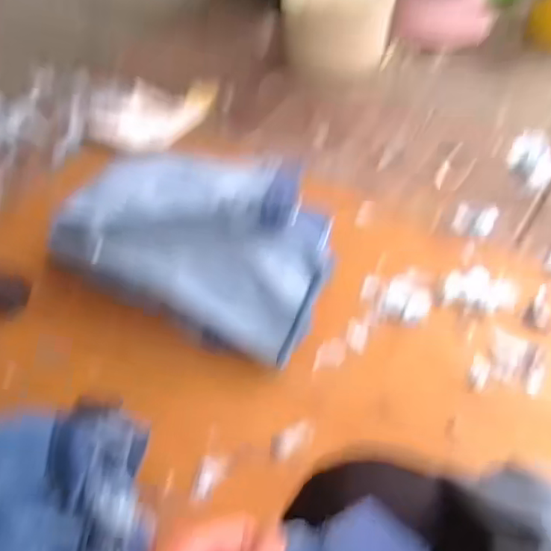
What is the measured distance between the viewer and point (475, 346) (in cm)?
91.4

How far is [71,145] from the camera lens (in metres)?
1.481

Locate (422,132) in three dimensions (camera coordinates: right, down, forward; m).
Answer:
(0.350, -0.339, 1.374)

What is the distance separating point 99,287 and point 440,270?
619mm

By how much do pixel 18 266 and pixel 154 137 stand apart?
1.626 feet

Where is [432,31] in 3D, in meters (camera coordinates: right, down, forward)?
(0.481, -0.746, 1.772)

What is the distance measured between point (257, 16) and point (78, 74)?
639 millimetres

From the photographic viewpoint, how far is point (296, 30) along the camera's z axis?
154.2 cm

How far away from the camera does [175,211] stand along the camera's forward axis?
1.003m

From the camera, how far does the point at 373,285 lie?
1.021 m

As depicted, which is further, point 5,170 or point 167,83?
point 167,83

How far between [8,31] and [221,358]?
1806mm

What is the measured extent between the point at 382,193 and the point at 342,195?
0.304 feet

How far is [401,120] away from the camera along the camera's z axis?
4.643ft

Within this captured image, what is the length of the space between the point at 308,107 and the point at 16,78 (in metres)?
0.992

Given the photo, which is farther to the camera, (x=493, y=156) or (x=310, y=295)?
(x=493, y=156)

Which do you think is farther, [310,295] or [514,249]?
[514,249]

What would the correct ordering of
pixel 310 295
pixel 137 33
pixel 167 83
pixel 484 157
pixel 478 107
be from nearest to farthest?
1. pixel 310 295
2. pixel 484 157
3. pixel 478 107
4. pixel 167 83
5. pixel 137 33

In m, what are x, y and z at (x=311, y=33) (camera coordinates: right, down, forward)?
(0.095, -0.635, 1.523)

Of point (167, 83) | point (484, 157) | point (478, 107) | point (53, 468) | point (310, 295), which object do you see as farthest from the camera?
point (167, 83)

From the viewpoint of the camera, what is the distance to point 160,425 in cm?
86.9

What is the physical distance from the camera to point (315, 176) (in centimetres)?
127.8

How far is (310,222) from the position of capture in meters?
1.073
